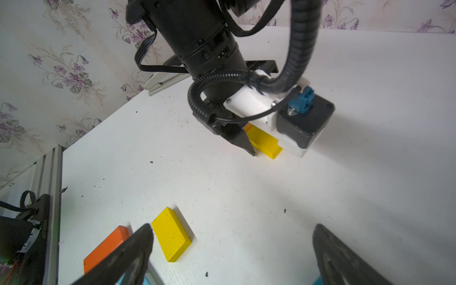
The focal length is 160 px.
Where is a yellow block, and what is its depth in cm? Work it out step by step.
Location: (171, 235)
Edge pixels: (158, 215), (181, 254)
Apparent size = sqrt((181 - 158)^2 + (254 - 215)^2) = 45 px
Physical size: about 6.0 cm
Distance = focal length * physical size / apparent size = 160 * 6.0 / 45 = 21.3 cm
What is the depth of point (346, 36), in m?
0.355
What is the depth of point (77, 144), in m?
0.470
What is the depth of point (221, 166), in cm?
26.4
